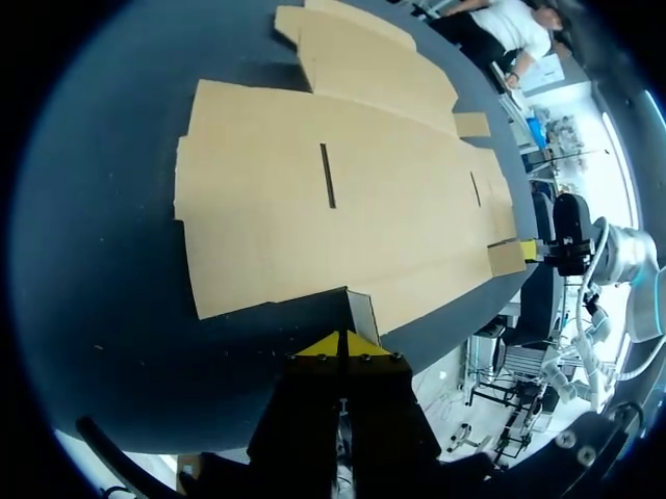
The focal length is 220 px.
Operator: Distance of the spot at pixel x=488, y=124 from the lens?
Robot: About 0.308 m.
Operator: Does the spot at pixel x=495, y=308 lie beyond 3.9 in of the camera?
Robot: Yep.
